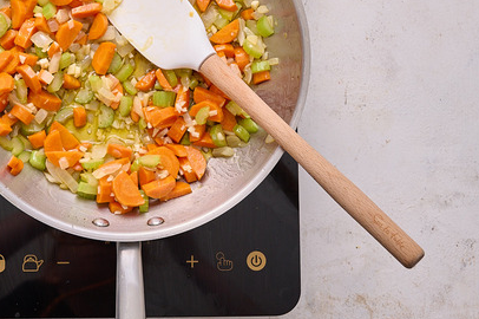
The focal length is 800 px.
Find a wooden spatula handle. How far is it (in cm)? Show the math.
Position in the image: (315, 164)
Edge pixels: (207, 60), (417, 261)
Apparent span = √((417 - 207)² + (261 - 60)²) = 291 px
Physical span ≈ 20.4 cm
Depth = focal length · physical span / apparent span = 800 · 20.4 / 291 = 56.1 cm
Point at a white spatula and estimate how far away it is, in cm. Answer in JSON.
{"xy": [194, 51], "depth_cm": 62.0}
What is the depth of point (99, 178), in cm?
62.0
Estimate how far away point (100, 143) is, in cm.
65.1
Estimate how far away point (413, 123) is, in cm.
73.2
